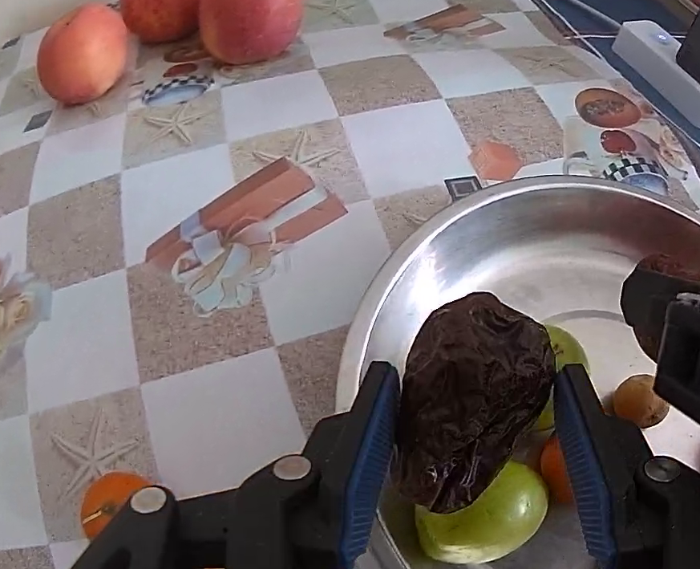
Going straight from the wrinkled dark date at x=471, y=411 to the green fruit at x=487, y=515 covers 6.3 centimeters.
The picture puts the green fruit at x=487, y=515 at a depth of 14.1 centimeters.
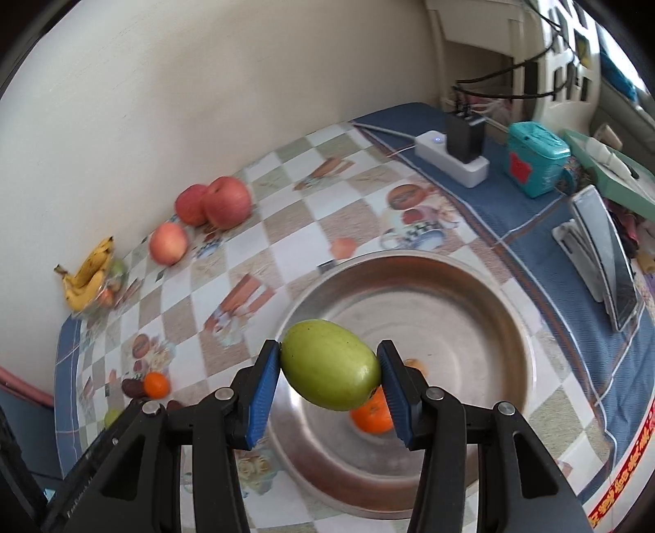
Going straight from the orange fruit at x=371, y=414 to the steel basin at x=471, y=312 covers 12.3 centimeters.
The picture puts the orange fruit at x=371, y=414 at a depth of 16.1 centimeters.
